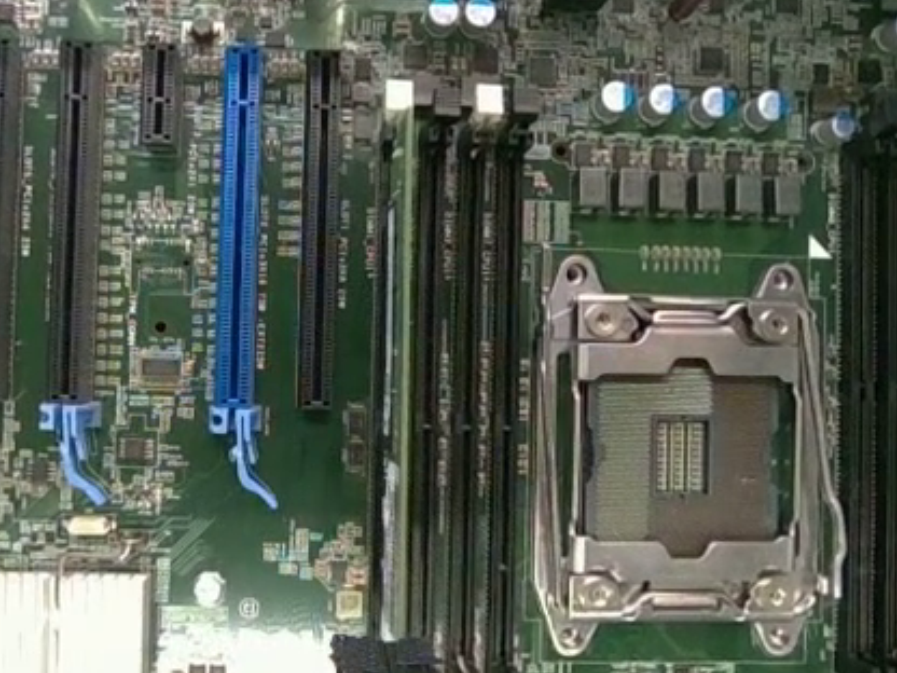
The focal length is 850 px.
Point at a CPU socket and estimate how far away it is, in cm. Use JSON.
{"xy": [678, 430], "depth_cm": 22.1}
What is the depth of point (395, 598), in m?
0.211
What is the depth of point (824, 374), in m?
0.226
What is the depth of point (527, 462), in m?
0.221
